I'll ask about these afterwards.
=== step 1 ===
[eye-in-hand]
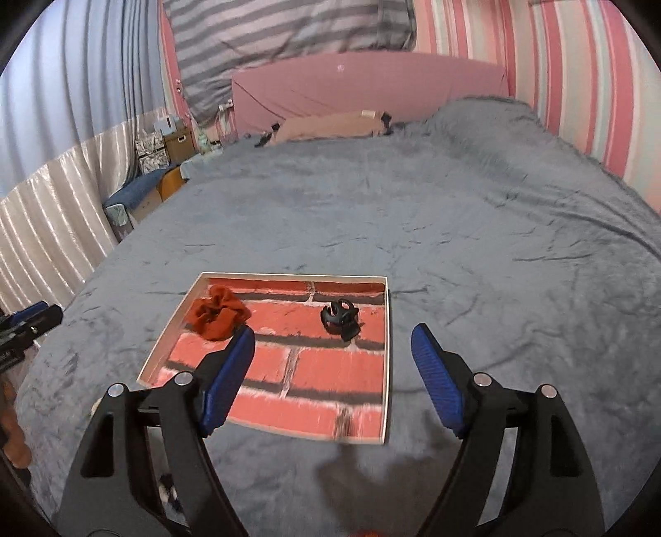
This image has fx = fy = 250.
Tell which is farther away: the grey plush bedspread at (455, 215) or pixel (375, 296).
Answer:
The grey plush bedspread at (455, 215) is the farther one.
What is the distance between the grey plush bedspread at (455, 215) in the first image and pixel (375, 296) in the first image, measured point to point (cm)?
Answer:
That's roughly 32.5 cm.
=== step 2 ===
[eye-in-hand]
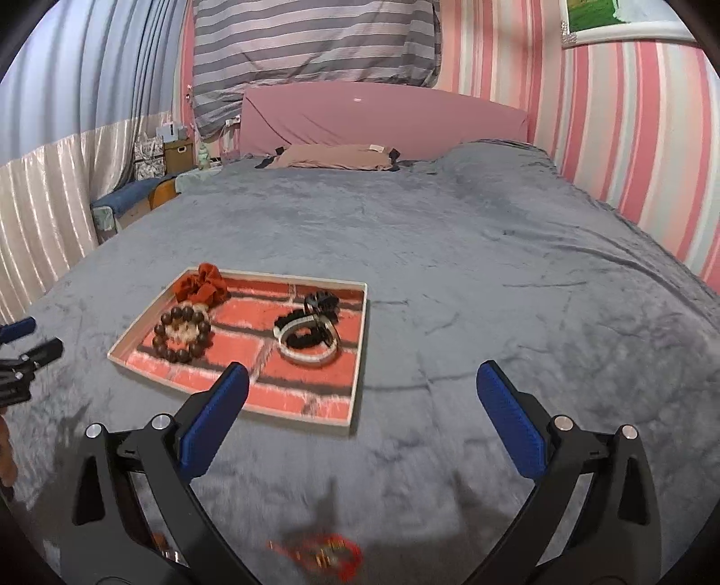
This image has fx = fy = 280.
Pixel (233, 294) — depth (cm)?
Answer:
Pixel (233, 294) sits about 43.4 cm away.
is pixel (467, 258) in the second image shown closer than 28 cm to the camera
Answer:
Nope.
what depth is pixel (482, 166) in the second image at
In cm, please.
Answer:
It's 116.3 cm away.
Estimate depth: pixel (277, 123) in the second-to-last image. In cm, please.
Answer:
It's 157.0 cm away.
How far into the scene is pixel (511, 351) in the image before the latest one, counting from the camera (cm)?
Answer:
Close to 27.0 cm.
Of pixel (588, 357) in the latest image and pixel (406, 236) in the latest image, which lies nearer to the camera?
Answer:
Pixel (588, 357) in the latest image is the nearer one.
